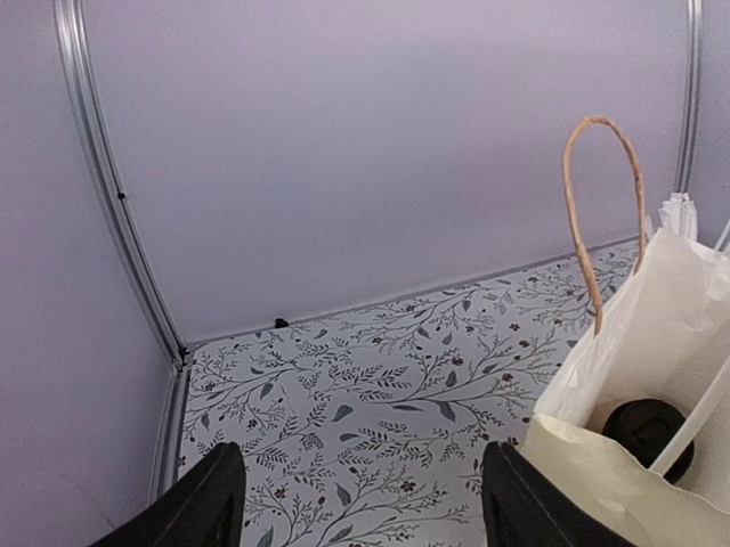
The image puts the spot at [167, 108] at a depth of 18.2 inches.
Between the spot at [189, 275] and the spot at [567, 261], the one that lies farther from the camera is the spot at [567, 261].
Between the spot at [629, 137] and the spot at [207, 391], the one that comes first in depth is the spot at [207, 391].
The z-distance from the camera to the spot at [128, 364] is 18.6 inches.
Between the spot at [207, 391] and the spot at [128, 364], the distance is 4.8 inches.
